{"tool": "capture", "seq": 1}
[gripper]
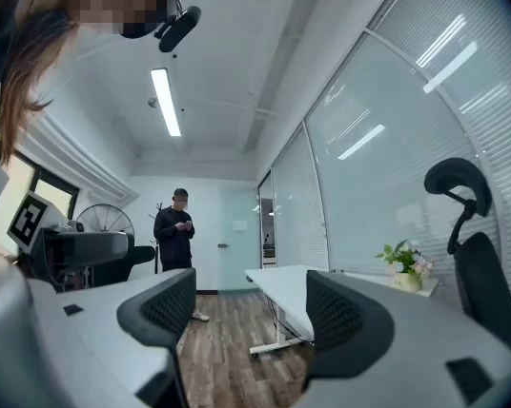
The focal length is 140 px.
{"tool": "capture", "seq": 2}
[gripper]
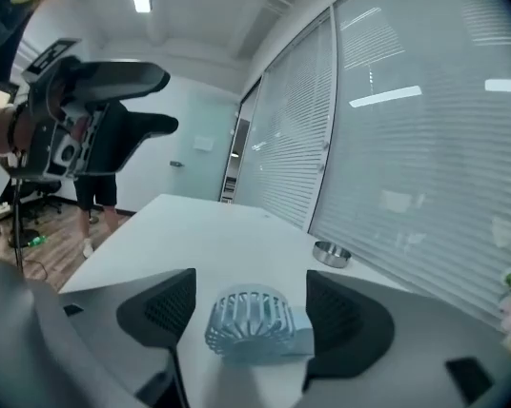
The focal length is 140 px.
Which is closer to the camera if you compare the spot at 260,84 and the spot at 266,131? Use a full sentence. The spot at 260,84 and the spot at 266,131 differ in depth, and the closer of them is the spot at 266,131.
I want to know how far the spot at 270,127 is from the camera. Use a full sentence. The spot at 270,127 appears at a camera distance of 3.4 feet.
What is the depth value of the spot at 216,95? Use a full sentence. Looking through the camera, the spot at 216,95 is about 6.1 feet away.
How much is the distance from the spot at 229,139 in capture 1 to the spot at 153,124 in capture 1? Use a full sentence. Measured in 3D, the distance from the spot at 229,139 in capture 1 to the spot at 153,124 in capture 1 is 5.4 feet.
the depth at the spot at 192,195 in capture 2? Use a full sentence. The z-distance from the camera to the spot at 192,195 in capture 2 is 6.7 feet.
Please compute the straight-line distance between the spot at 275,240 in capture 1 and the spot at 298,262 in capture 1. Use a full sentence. The distance of the spot at 275,240 in capture 1 from the spot at 298,262 in capture 1 is about 2.1 feet.
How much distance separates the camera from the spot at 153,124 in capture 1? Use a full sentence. Looking through the camera, the spot at 153,124 in capture 1 is about 7.2 feet away.
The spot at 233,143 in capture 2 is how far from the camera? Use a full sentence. The spot at 233,143 in capture 2 appears at a camera distance of 6.9 feet.
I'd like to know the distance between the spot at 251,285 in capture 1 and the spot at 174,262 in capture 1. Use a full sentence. The vector from the spot at 251,285 in capture 1 to the spot at 174,262 in capture 1 has a length of 5.6 feet.
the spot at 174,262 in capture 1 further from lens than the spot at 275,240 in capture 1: No
